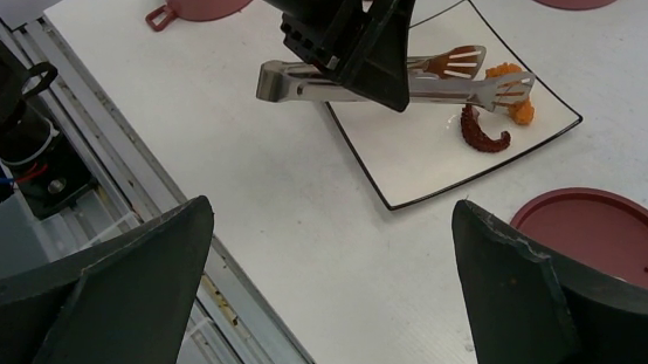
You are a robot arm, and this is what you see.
Q1. Work out how far left or right the square plate at (413, 155) is from the claw.
A1. I'd say 6.9 cm to the right.

Q2. Tool tip moves 10 cm along its heading. Still short of the square plate at (413, 155) afterwards?
A2. Yes

Q3. Identify whether the red disc lid at (595, 227) is left or right of the gripper in the image.
A3. Should be right.

Q4. Determine the axial distance between the fingertips and the red disc lid at (595, 227).
A4. The red disc lid at (595, 227): 12.8 cm.

